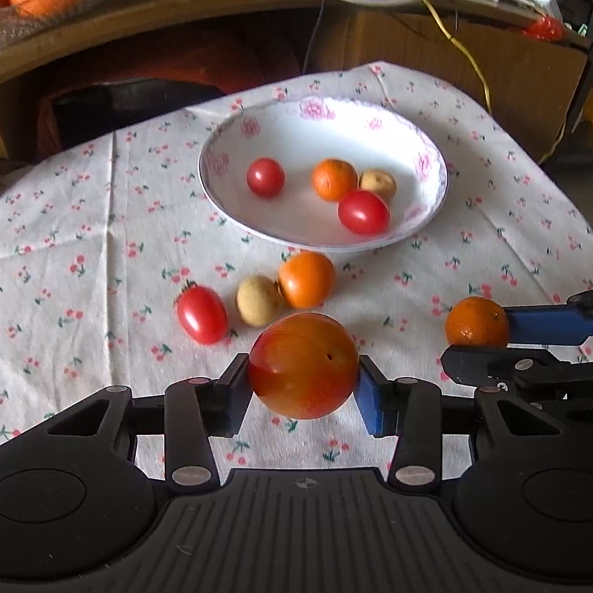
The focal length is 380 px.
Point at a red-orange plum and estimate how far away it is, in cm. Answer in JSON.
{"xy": [304, 365], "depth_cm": 11.8}
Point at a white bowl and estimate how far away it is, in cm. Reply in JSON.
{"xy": [434, 157], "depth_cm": 26.2}
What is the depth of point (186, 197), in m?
0.273
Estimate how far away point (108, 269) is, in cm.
23.1
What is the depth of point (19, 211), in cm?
26.4
